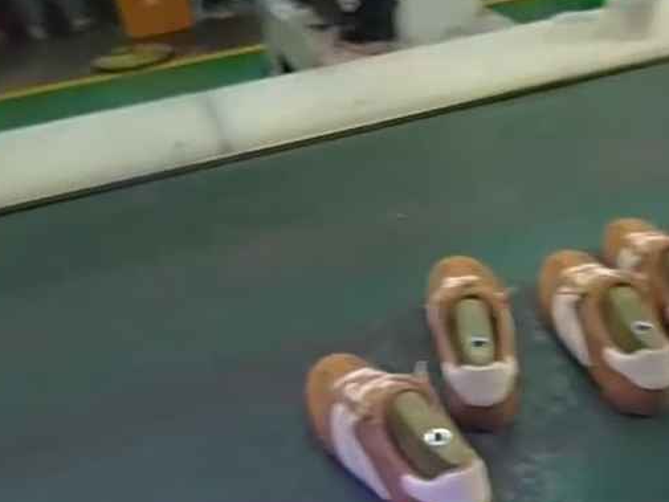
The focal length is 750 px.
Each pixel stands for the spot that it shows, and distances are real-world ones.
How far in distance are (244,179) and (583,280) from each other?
49.5 centimetres

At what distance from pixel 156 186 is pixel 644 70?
2.969ft

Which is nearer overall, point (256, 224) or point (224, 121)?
point (256, 224)

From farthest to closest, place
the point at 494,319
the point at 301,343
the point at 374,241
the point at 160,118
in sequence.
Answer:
the point at 160,118 > the point at 374,241 > the point at 301,343 > the point at 494,319

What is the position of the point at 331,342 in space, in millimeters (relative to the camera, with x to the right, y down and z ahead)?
(-2, 103, 840)

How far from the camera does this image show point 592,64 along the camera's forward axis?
1.365m

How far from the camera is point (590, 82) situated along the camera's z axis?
135.3 centimetres

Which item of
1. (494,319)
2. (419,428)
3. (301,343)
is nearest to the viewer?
(419,428)

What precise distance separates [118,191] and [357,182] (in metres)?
0.327

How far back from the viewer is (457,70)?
137.3cm

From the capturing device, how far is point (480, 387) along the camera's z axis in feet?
2.091

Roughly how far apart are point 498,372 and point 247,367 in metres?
0.288

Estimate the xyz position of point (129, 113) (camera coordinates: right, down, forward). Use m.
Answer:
(-0.308, -0.208, 1.185)

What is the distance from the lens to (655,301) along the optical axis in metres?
0.697

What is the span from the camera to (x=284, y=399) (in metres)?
0.803

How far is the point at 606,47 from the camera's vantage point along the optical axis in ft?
4.456

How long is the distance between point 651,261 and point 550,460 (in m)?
0.241

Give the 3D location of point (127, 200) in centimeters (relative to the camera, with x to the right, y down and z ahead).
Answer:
(-27.7, -6.7, 104.9)

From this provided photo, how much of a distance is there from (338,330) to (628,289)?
331mm

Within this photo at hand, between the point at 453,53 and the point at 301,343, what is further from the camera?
the point at 453,53

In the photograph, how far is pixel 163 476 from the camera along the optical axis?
27.86 inches

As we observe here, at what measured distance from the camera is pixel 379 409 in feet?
1.922

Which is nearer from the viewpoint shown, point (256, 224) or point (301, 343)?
point (301, 343)
